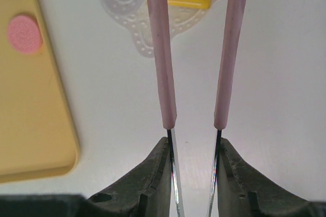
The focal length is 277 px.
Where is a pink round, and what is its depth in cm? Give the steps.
Pixel: (24, 34)
Edge pixels: (20, 14), (27, 54)
Apparent size = √((27 - 20)² + (54 - 14)²) = 41 px
Actual size ≈ 4.7 cm
Distance from the camera = focal length · actual size / apparent size = 277 · 4.7 / 41 = 31.8 cm
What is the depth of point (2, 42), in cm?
33.4
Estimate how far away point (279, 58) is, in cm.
30.1
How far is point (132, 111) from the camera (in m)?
0.335
